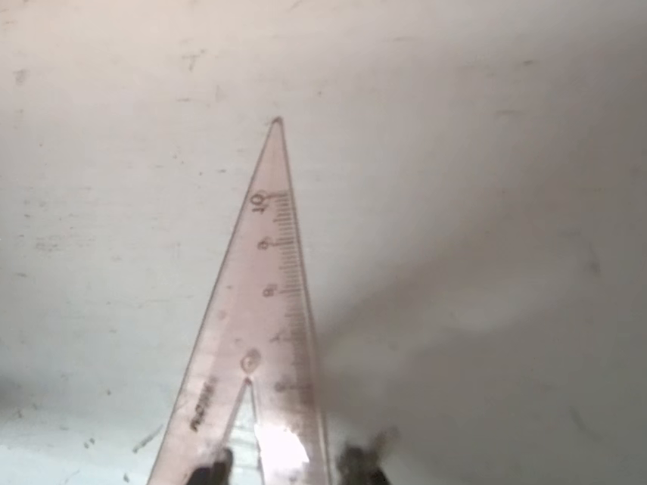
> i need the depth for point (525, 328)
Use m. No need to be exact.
0.11 meters
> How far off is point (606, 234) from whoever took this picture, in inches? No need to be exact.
4 inches
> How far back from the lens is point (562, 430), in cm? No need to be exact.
11 centimeters
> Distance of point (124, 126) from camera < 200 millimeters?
yep
